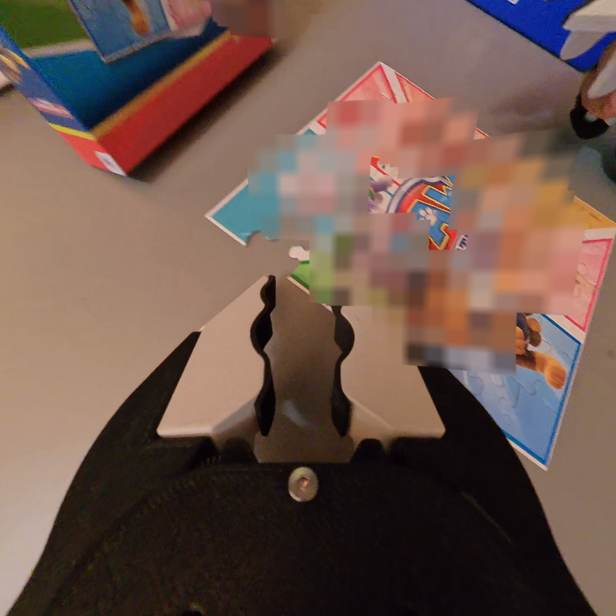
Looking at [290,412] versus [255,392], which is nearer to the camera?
[255,392]

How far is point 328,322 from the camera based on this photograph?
16.2 cm

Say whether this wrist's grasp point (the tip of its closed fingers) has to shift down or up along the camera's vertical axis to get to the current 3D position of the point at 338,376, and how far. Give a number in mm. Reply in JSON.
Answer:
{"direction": "down", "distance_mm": 36}

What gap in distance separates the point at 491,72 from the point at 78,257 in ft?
1.339

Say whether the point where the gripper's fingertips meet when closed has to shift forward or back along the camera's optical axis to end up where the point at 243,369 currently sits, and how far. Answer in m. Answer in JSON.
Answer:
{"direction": "back", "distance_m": 0.073}

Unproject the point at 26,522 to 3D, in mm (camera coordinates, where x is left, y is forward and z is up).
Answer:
(121, 111, -92)

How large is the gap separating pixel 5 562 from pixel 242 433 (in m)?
0.135

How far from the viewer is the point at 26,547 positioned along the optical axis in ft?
0.358

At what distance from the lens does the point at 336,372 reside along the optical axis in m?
0.083

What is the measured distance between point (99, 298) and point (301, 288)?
0.372 feet

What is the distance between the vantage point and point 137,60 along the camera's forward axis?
0.442ft

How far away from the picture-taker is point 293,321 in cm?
15.8

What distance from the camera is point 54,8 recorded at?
0.106m

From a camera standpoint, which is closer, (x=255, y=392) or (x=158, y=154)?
(x=255, y=392)

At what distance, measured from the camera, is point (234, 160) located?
18.5 cm

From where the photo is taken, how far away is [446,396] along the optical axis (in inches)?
2.83

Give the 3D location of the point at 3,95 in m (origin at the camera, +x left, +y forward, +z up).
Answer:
(0.198, 0.168, 0.138)

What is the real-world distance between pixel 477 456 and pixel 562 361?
188 mm

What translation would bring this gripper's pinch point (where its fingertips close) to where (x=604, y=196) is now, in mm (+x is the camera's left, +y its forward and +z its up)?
(-278, 90, 90)

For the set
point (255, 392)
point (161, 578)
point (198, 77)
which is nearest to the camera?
point (161, 578)

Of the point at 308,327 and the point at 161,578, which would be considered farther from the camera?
the point at 308,327

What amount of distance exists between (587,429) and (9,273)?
359mm

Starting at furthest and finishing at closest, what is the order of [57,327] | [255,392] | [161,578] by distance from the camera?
[57,327], [255,392], [161,578]

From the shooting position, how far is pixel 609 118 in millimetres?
205

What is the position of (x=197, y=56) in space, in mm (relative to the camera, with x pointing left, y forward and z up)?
(68, 159, 154)

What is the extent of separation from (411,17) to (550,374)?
0.371 metres

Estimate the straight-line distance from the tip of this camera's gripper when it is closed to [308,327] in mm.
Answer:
27
